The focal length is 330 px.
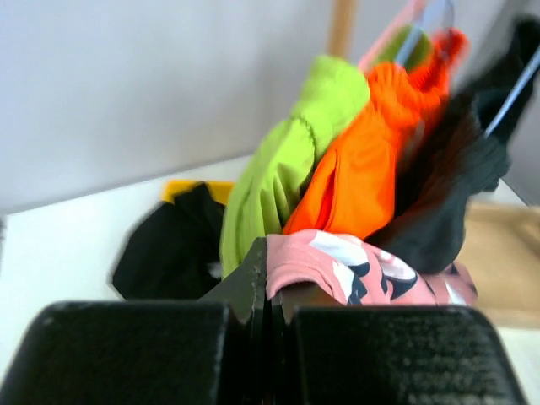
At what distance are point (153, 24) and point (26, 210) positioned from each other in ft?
1.667

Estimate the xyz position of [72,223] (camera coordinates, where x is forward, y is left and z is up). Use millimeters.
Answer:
(700, 425, -42)

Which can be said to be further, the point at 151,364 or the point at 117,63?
the point at 117,63

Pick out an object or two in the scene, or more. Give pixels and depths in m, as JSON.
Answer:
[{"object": "yellow mat", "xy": [174, 187], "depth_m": 0.702}]

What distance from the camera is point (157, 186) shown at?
2.500 feet

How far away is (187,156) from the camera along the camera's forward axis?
74.3cm

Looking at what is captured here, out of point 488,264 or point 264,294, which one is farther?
point 488,264

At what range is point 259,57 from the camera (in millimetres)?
607

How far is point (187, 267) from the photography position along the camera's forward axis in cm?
56.9

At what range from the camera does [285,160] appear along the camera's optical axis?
0.176 meters

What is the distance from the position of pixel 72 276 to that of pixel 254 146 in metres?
0.470

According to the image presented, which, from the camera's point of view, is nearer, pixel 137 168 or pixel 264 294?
pixel 264 294

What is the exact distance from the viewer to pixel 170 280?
0.547 meters

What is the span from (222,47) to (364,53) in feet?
0.992

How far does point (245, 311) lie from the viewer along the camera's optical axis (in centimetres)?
6.8

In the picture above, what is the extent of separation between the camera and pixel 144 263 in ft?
1.886

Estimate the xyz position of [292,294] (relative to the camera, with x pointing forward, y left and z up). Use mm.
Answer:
(81, -6, -23)

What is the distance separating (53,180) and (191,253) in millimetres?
350
